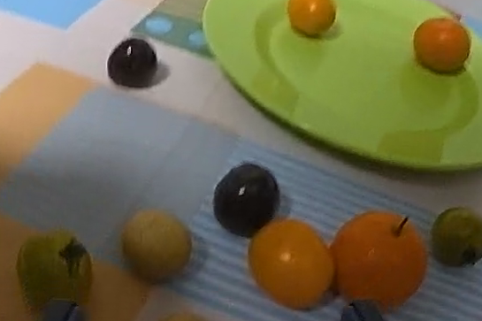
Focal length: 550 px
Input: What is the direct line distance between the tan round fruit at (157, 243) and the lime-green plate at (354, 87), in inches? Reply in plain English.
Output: I get 7 inches.
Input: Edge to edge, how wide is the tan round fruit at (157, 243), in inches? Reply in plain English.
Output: roughly 1 inch
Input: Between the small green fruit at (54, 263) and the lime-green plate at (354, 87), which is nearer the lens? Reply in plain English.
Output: The small green fruit is closer to the camera.
